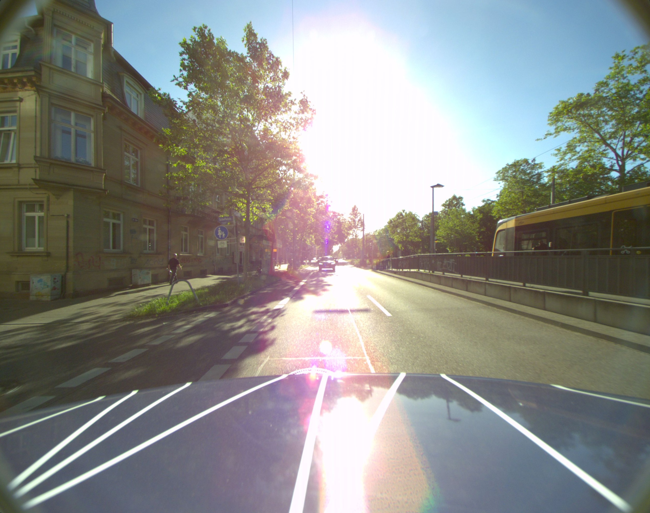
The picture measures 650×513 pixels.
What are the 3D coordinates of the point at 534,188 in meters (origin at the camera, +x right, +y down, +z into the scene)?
(27.41, -9.28, 30.11)

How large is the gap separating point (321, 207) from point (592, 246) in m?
28.9

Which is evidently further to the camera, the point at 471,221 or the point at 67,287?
the point at 471,221

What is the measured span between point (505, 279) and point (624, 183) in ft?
87.4

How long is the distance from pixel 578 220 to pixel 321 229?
2938 centimetres

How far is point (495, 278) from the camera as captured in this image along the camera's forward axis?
7057 millimetres

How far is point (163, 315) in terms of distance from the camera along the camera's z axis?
21.7ft

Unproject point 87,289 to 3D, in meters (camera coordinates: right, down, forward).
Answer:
(-9.67, 1.25, 9.23)

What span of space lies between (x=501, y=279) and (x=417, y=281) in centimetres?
577

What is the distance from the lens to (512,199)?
3321cm

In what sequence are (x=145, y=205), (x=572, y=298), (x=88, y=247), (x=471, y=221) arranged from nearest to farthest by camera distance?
(x=572, y=298) < (x=88, y=247) < (x=145, y=205) < (x=471, y=221)

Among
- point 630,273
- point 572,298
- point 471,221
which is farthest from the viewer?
point 471,221

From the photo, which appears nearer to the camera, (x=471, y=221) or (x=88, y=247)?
(x=88, y=247)

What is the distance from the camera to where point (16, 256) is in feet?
28.6

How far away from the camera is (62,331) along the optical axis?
18.8 ft

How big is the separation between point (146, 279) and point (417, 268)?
14627 millimetres

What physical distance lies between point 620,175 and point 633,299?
29346mm

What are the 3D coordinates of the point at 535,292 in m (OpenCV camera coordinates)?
(5.28, 0.85, 5.77)

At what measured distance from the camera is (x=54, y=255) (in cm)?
874

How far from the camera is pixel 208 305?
741 centimetres

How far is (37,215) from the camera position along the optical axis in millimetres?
9051

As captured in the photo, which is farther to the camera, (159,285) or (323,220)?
(323,220)

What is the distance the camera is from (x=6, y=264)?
8.87 m
